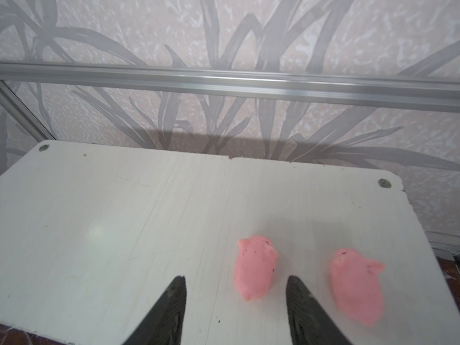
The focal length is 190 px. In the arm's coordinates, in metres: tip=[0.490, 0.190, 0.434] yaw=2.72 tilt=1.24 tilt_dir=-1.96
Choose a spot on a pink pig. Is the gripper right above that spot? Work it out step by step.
Pink pig: pixel (257, 254)
Spot straight below the gripper: (244, 317)
Offset right in the picture ≈ 0.013 m
Offset up in the picture ≈ 0.033 m
Picture right, in the arm's axes = (cos(yaw), sin(yaw)) = (cos(2.72), sin(2.72)) = (-0.912, 0.409)
Picture up, in the arm's axes = (-sin(yaw), cos(yaw)) = (-0.409, -0.912)
Move = offset right × picture right + offset up × picture up = 0.013 × (-0.912, 0.409) + 0.033 × (-0.409, -0.912) = (-0.025, -0.025) m
Target = tip + move = (0.490, 0.190) + (-0.025, -0.025) = (0.465, 0.165) m
Length of the move = √((-0.025)² + (-0.025)²) = 0.035 m
Lined up (within 0.02 m)? 0.035 ≥ 0.02, so no
